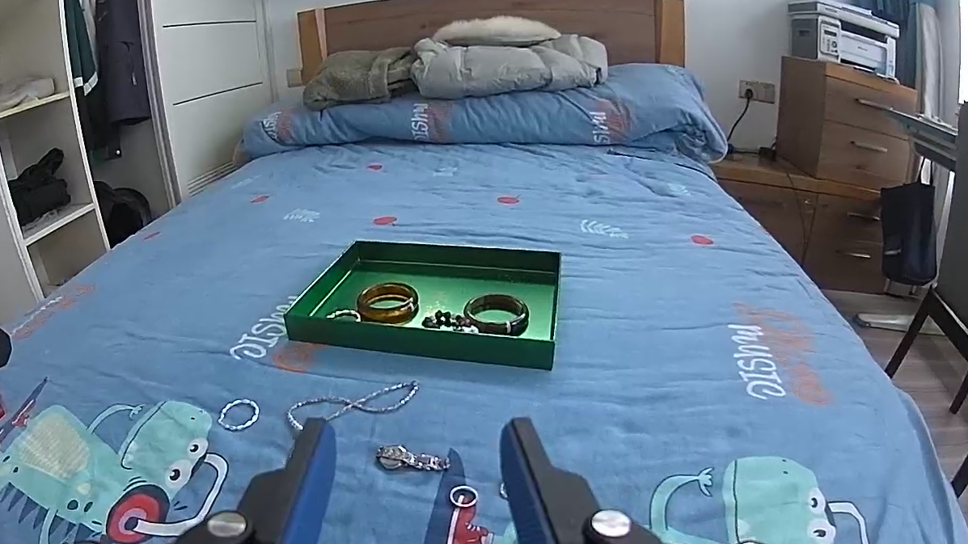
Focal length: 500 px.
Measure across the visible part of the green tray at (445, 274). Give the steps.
Physical size: about 31.0 cm
Edges: (304, 291), (555, 311)
Apparent size = sqrt((555 - 304)^2 + (311 - 291)^2) = 252 px
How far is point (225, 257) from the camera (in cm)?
81.8
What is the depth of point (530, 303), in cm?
60.4
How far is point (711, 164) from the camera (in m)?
1.405
